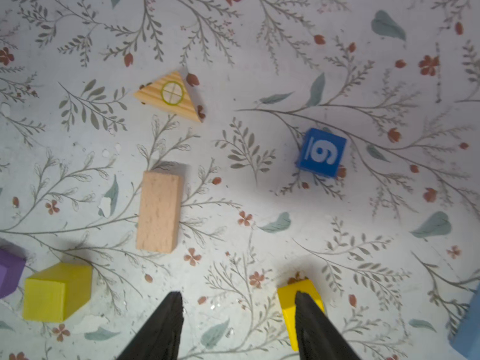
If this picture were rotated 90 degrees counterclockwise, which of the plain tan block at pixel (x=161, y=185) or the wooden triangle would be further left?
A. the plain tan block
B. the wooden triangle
B
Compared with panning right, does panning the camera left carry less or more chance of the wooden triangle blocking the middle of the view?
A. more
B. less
A
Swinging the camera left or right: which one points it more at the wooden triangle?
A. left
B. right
A
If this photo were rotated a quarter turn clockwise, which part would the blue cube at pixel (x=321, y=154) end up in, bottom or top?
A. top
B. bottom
B
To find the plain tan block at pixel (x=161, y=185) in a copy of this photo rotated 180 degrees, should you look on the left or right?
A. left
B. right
B
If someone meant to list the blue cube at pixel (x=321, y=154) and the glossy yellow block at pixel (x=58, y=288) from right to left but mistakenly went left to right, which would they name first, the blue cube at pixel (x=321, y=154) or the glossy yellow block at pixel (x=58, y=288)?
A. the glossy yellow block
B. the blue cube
A
